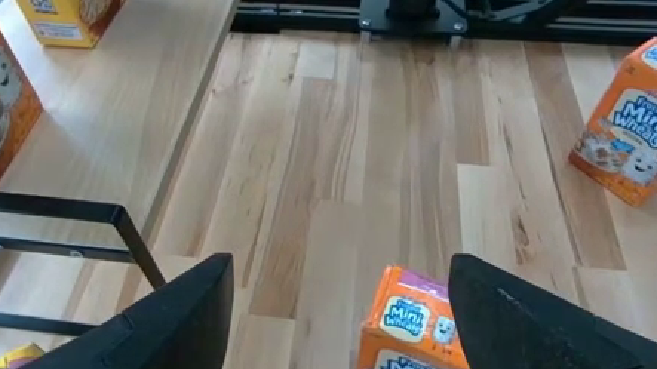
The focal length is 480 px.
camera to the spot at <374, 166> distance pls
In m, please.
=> 0.471
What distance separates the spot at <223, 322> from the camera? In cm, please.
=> 9.3
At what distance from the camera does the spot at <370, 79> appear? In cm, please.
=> 55.0
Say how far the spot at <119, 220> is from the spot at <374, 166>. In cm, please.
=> 29.0
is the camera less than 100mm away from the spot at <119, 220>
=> No
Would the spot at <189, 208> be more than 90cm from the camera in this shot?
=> No
